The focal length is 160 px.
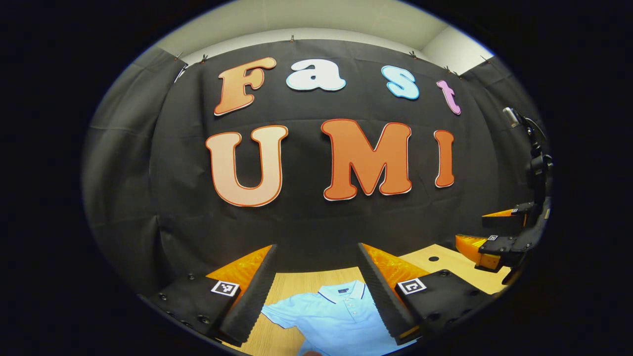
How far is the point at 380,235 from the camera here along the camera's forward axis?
23.40 inches

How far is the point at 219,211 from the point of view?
1.827 ft

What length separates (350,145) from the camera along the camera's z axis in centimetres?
54.0

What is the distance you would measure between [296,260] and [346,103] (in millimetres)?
746

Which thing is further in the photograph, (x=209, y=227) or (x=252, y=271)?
(x=209, y=227)

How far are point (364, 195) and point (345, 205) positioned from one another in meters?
0.085

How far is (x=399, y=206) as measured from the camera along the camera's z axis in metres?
0.580

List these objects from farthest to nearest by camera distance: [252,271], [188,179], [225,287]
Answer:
[188,179] > [252,271] > [225,287]

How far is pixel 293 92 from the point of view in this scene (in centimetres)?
52.6

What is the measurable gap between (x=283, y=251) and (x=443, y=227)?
32.04 inches

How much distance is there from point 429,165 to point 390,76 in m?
0.505

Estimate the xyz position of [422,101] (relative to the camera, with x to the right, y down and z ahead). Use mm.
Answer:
(521, -444, 547)

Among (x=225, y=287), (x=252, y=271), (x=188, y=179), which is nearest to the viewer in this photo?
(x=225, y=287)

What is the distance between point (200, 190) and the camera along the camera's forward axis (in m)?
0.547

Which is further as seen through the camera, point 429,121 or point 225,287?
point 429,121

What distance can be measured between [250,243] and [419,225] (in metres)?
0.749

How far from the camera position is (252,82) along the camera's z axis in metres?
0.524

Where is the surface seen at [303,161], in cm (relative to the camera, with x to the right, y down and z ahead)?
(-4.2, -8.0, 54.7)

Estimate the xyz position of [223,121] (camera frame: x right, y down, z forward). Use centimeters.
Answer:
(-38.3, -28.2, 53.4)

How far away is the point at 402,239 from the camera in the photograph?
23.68 inches

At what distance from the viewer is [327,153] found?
54.4 centimetres

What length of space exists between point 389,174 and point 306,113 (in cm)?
40.1
